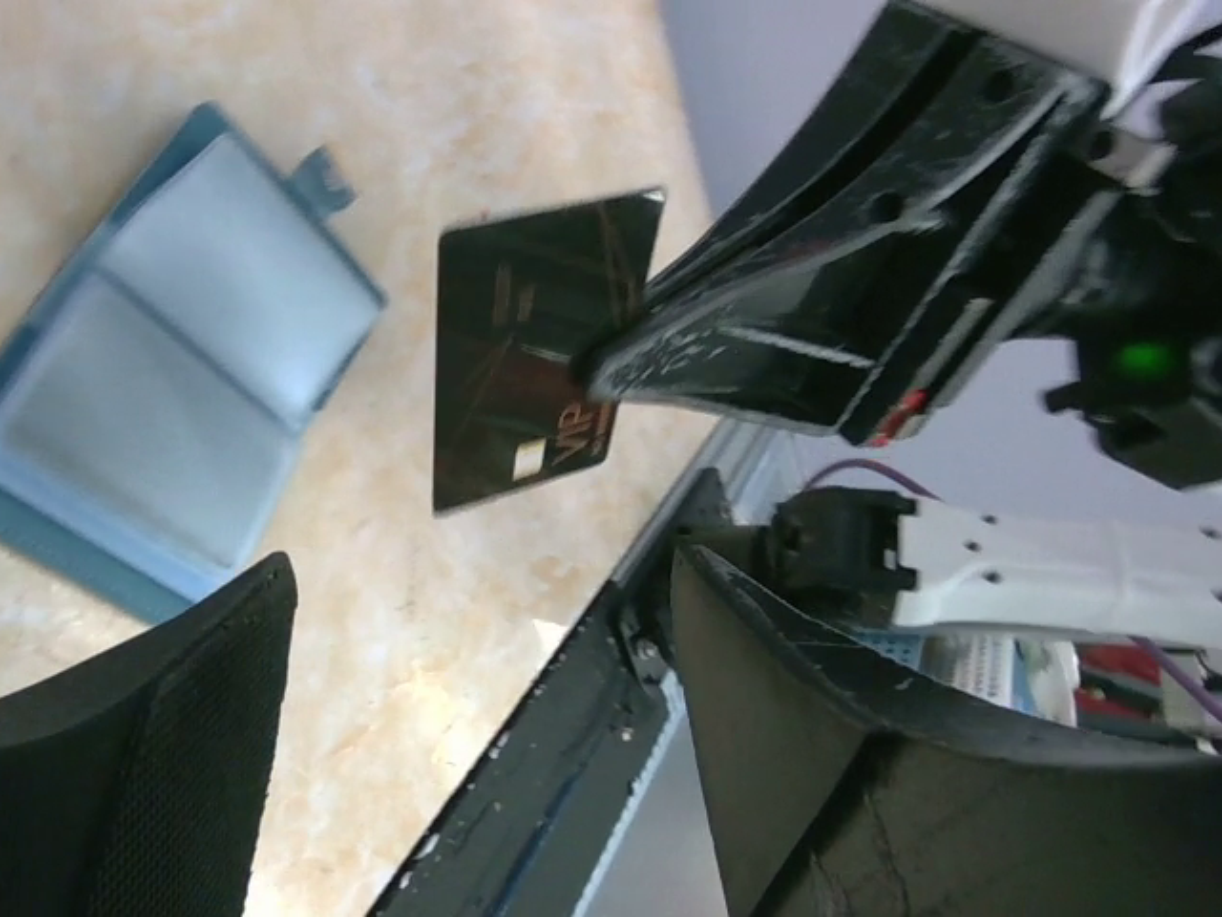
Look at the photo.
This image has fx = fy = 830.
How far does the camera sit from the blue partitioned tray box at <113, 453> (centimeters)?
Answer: around 24.7 cm
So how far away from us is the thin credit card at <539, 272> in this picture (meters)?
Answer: around 0.179 m
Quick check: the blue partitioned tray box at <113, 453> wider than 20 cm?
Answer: no
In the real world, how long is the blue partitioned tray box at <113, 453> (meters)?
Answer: around 0.162 m
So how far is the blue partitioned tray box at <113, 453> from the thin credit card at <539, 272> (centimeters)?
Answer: around 14.6 cm
